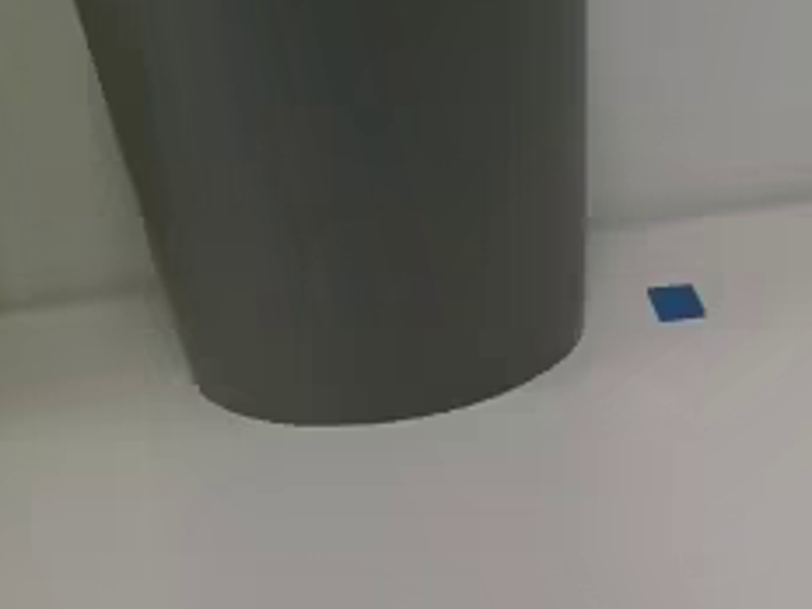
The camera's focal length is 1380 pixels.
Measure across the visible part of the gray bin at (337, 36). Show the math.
Physical size ≈ 16.2 cm
Opposite edges: (111, 101), (582, 28)
Size in the image = √((582 - 111)² + (101 - 28)²) = 477 px
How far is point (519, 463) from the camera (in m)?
0.439
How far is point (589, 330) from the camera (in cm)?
53.5
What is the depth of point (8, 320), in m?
0.631
